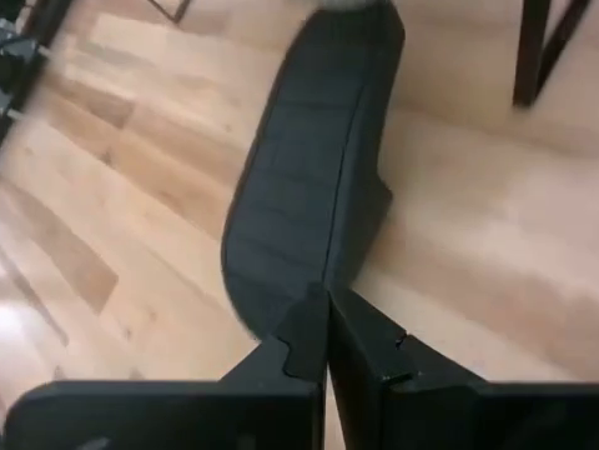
Which of the point at 421,170 and the point at 126,234 is at the front, depth-wise? Answer in JSON. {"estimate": "point at 421,170"}
in the picture how much farther away the point at 53,34 is than the point at 365,269
In inches, please. Answer in JSON. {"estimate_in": 13.4}
How far away from the viewer does the point at 584,86 sit in inches? Answer in JSON. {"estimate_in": 9.5}
Checking: how far is the point at 266,206 from my camera right now in inches? Answer in JSON. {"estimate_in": 10.4}
If I'm looking through this camera, how far away is the point at 530,174 in inches? Answer in JSON. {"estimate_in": 9.6}
I need the actual distance from the point at 421,170 to the point at 584,86, not the on-screen one. In inches, please. Answer in JSON. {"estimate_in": 4.1}
